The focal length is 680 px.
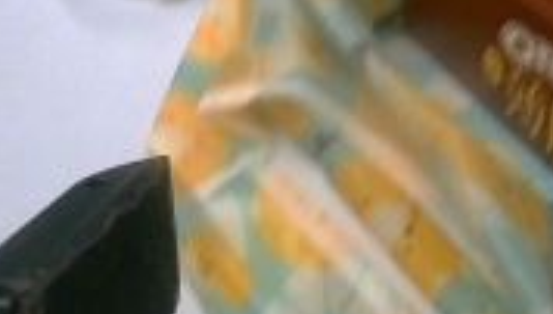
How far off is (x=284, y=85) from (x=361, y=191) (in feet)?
0.136

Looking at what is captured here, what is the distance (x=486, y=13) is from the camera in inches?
7.43

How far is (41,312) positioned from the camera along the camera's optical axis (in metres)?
0.069

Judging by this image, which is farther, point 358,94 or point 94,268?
point 358,94

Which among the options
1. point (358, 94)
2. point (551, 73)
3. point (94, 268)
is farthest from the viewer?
point (358, 94)

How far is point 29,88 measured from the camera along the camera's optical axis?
0.880ft

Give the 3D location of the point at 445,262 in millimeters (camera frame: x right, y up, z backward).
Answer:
(41, -25, -157)

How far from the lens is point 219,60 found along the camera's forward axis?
23.3cm

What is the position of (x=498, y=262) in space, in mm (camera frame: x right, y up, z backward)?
(51, -24, -149)

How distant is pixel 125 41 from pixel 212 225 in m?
0.114

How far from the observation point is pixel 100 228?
7.9 centimetres

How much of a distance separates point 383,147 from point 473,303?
0.050 m

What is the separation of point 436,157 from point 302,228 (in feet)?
0.132

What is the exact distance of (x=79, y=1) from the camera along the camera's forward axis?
30.9cm

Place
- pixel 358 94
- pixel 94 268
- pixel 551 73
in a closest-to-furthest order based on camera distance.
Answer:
pixel 94 268, pixel 551 73, pixel 358 94

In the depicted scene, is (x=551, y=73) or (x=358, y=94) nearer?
(x=551, y=73)

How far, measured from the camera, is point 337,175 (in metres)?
0.183

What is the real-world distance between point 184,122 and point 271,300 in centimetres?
7.3

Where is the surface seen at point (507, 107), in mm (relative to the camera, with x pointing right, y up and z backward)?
(71, 15, -200)

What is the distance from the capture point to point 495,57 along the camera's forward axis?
0.193 meters

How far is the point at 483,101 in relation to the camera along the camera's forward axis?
0.214m

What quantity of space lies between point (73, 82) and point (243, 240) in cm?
11.5
